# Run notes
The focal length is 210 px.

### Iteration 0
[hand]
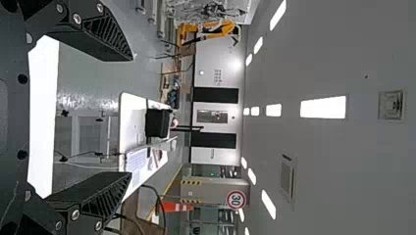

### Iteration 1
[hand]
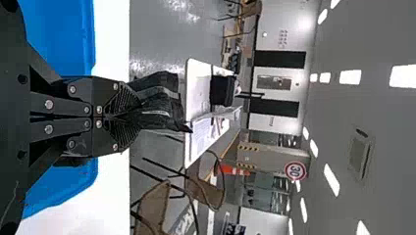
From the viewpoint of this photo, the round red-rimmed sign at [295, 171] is 16ft away.
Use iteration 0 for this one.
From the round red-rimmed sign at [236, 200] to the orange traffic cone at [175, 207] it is 5ft.
